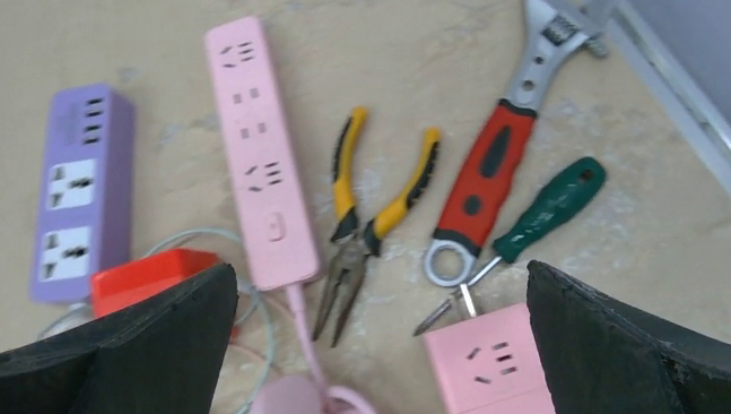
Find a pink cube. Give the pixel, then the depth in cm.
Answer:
(490, 367), 25.1 cm

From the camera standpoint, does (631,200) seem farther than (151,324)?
Yes

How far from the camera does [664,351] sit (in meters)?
0.08

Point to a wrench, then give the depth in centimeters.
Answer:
(512,130), 32.5 centimeters

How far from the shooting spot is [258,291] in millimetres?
340

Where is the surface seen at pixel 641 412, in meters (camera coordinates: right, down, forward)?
(0.046, 0.034, 0.081)

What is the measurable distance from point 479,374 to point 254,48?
26.6 cm

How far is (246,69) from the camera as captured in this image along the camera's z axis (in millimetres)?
353

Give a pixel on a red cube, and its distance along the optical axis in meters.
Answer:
(140, 277), 0.286 meters

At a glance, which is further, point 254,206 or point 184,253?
point 254,206

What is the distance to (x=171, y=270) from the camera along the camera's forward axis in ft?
0.93

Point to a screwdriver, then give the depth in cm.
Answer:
(547, 208), 30.3 cm

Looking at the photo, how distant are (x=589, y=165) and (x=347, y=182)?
15.7 centimetres

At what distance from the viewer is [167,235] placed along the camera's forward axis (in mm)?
363

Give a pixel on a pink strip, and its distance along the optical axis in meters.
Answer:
[260,152], 0.336 meters

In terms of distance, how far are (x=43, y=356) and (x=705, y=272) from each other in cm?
34.5

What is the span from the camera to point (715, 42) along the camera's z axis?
332 millimetres

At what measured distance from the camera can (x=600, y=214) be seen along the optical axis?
31.7 centimetres

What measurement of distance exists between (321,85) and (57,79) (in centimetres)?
22.8

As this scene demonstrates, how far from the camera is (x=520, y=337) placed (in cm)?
25.3

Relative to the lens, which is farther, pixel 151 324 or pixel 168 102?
pixel 168 102

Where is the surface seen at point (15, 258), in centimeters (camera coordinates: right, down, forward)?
(-26.5, 3.9, 37.9)

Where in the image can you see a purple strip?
(78, 191)
